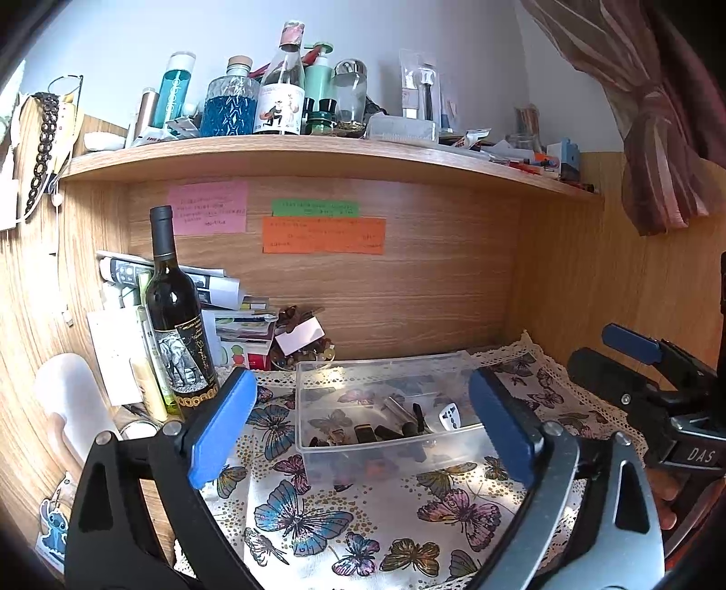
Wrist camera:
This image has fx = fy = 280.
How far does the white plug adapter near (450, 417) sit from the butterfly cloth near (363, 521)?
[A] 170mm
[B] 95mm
A
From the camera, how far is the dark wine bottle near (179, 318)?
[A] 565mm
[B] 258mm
B
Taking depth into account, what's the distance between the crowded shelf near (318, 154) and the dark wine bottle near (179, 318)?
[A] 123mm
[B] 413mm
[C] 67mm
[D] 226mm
D
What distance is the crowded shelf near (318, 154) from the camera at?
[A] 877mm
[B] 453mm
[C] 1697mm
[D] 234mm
D
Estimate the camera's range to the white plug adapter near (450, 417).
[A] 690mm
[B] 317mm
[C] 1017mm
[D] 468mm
B
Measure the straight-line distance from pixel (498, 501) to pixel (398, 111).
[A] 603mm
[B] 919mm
A
